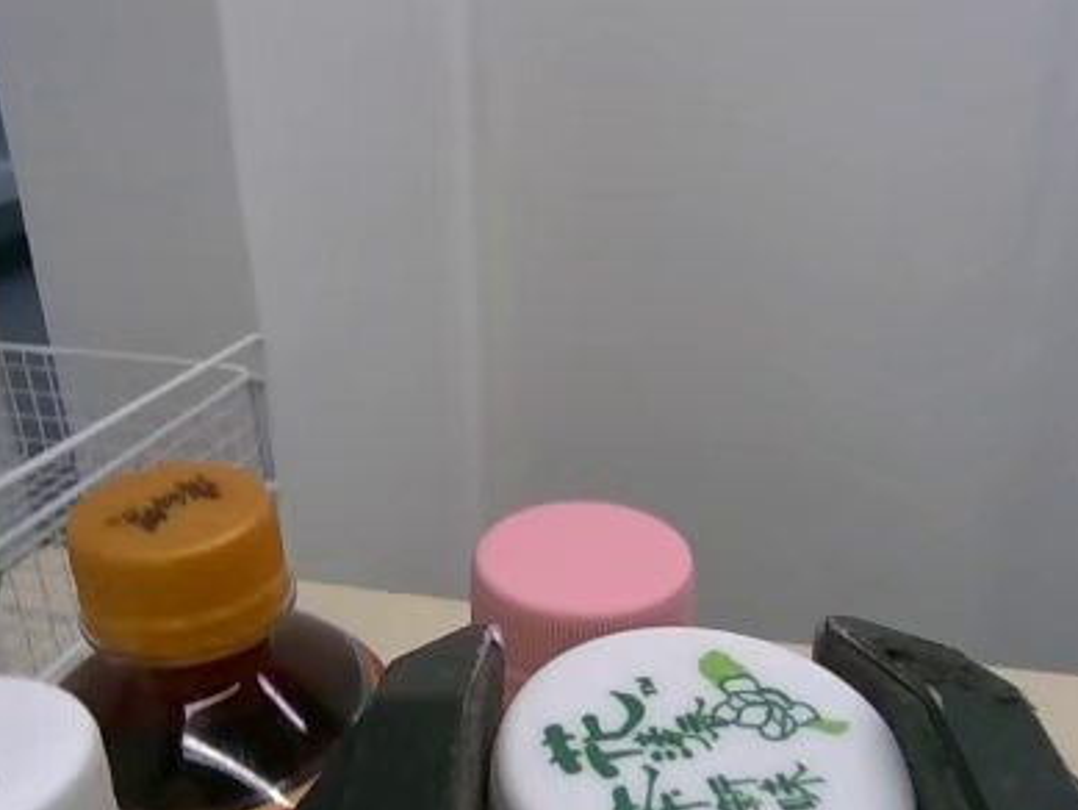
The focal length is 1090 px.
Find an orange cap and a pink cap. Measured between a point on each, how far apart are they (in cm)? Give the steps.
Orange cap: pixel (173, 547), depth ≈ 15.0 cm
Pink cap: pixel (569, 575), depth ≈ 13.6 cm
Offset in the image plane ≈ 5.5 cm
Depth offset = 15.0 − 13.6 = 1.4 cm
Straight-line distance = √(offset in the image plane² + depth offset²) = √(5.5² + 1.4²) = 5.7 cm
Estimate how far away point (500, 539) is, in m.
0.143
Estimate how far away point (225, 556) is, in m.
0.153
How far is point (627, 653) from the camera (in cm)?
9.0
